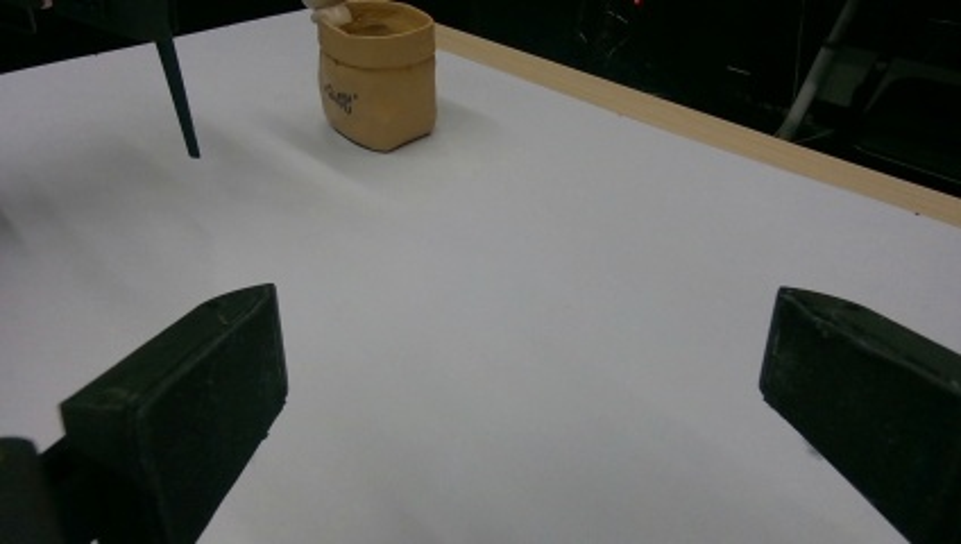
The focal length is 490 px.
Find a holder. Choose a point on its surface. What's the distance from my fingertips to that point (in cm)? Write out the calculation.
Where the fingertips would meet: at (518, 300), depth: about 11.2 cm
Holder: at (377, 78), depth: about 30.1 cm
Ahead = object depth - fingertip depth = 30.1 - 11.2 = 18.9 cm
Right of the fingertips: about -7.1 cm
Down from the fingertips: about -12.5 cm
Straight-line distance = sqrt(ahead^2 + right^2 + down^2) = sqrt(18.9^2 + (-7.1)^2 + (-12.5)^2) = 23.7 cm
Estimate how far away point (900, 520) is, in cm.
6.7
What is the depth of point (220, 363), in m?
0.07
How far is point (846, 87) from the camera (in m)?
1.30
